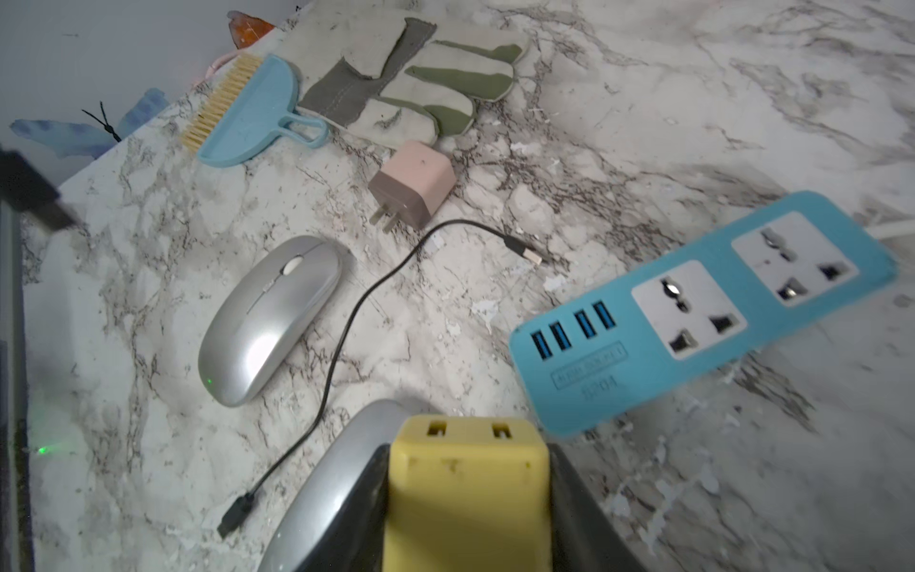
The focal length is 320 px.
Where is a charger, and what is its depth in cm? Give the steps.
Location: (419, 186)
Edges: (382, 166), (438, 208)
Size in the image = √((438 - 382)² + (208 - 166)²) = 70 px
Real size ≈ 4.5 cm
Distance from the camera = focal length × real size / size in the image = 320 × 4.5 / 70 = 20.6 cm
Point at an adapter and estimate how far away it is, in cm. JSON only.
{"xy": [467, 495], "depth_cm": 7.5}
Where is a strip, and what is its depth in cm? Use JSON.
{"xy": [693, 307], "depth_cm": 13.9}
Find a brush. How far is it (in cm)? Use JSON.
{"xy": [248, 109], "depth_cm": 30.1}
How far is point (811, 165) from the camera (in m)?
0.182
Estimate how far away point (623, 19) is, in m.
0.255
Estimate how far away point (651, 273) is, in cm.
14.8
